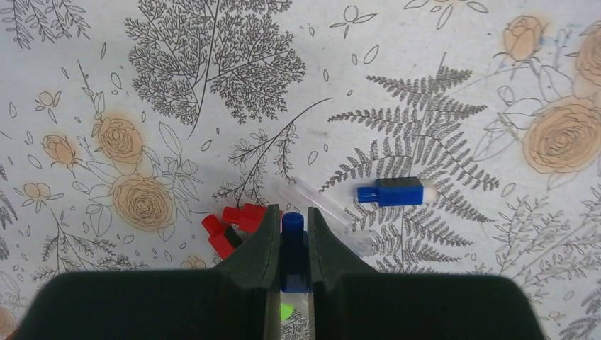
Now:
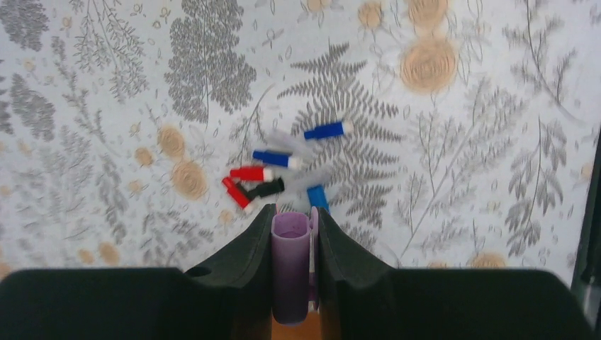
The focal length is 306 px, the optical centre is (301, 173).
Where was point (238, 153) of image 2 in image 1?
[238, 184]
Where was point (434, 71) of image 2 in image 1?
[569, 147]
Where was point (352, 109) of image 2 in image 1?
[437, 167]
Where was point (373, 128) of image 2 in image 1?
[455, 199]
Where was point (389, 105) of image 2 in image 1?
[489, 176]
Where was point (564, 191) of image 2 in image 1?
out of view
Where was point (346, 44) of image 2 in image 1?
[468, 72]
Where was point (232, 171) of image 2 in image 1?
[224, 212]
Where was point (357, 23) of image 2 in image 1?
[498, 43]
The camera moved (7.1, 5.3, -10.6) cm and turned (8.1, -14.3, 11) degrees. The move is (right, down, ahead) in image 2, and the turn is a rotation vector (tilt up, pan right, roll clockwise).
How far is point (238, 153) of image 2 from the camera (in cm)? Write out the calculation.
In image 1: (238, 184)
Lens distortion: small
Corrected for the turn = (238, 184) rotated by (-8.1, 14.3, -11) degrees = (322, 232)
Disparity in x = 322 − 238 = 84 px
Pixels from centre = 322 − 301 = 21 px
Depth = (focal length × move right − pixels from centre × move ahead) ÷ disparity = (306 × 7.1 − 21 × (-10.6)) ÷ 84 = (2172.6 − (-222.6)) ÷ 84 = 2395.2 ÷ 84 = 28.5 cm
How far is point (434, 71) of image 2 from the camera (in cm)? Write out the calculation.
In image 1: (569, 147)
Lens distortion: small
Corrected for the turn = (569, 147) rotated by (-8.1, 14.3, -11) degrees = (728, 114)
Disparity in x = 728 − 434 = 294 px
Pixels from centre = 728 − 301 = 427 px
Depth = (focal length × move right − pixels from centre × move ahead) ÷ disparity = (306 × 7.1 − 427 × (-10.6)) ÷ 294 = (2172.6 − (-4526.2)) ÷ 294 = 6698.8 ÷ 294 = 22.8 cm
